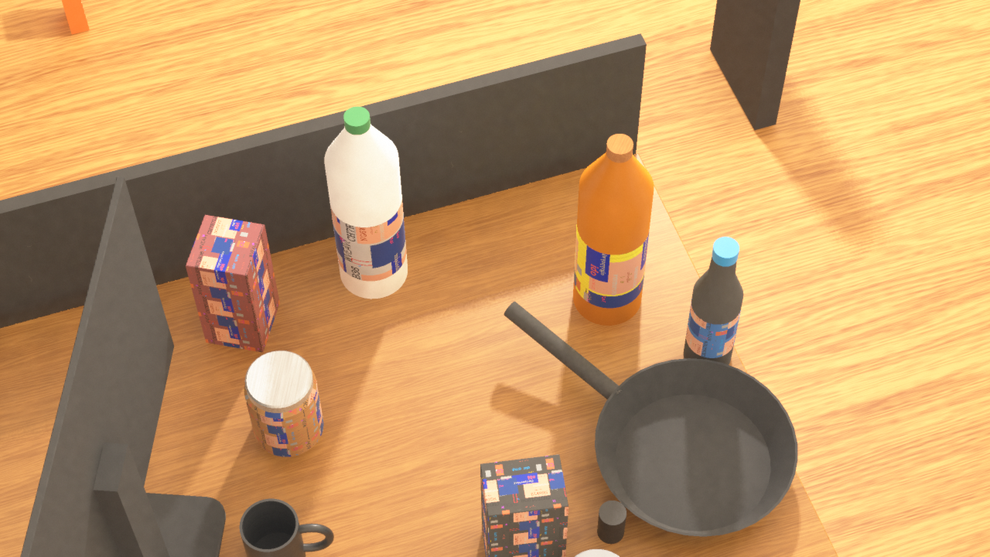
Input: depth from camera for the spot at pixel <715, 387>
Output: The camera is 213 cm from the spot at pixel <715, 387>.
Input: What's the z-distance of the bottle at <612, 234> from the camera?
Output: Roughly 204 cm.
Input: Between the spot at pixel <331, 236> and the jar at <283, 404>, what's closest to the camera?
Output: the jar at <283, 404>
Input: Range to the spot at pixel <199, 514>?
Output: It's about 204 cm away.
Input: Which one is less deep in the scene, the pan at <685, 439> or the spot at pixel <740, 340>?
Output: The pan at <685, 439> sits closer.
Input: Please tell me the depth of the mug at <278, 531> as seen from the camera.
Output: Estimated at 203 cm.
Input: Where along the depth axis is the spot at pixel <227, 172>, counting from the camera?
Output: It's about 216 cm away.
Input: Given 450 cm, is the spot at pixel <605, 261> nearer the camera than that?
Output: Yes.
